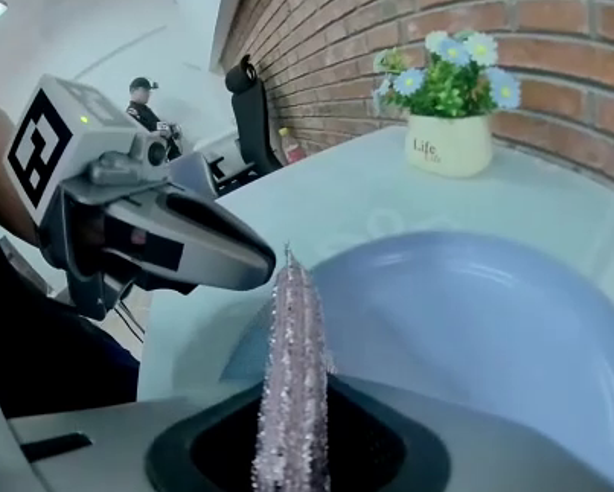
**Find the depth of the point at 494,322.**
12.1 centimetres, roughly.

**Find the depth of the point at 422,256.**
16.4 centimetres, roughly.

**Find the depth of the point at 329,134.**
88.9 centimetres, roughly.

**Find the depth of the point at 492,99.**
18.1 centimetres, roughly.

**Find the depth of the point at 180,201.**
15.8 centimetres, roughly.

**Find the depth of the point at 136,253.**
11.3 centimetres, roughly.

